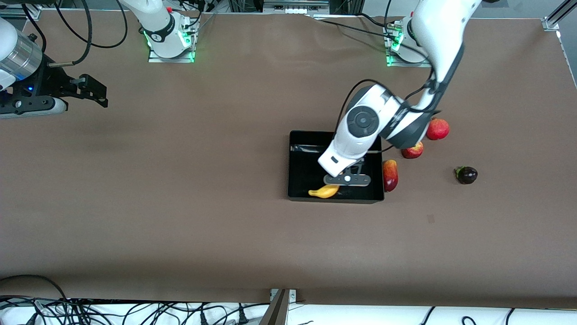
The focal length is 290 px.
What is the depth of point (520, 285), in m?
0.973
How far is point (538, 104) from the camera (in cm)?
119.3
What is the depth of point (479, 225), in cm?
103.6
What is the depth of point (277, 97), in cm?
120.6
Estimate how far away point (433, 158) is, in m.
1.116
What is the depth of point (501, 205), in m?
1.061
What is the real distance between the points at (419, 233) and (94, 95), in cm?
103.9
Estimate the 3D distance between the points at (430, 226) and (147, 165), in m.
1.052
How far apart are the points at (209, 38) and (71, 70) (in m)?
0.593
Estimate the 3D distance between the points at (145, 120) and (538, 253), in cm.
151.1
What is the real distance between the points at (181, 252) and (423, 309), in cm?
82.7
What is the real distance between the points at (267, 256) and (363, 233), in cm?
34.1
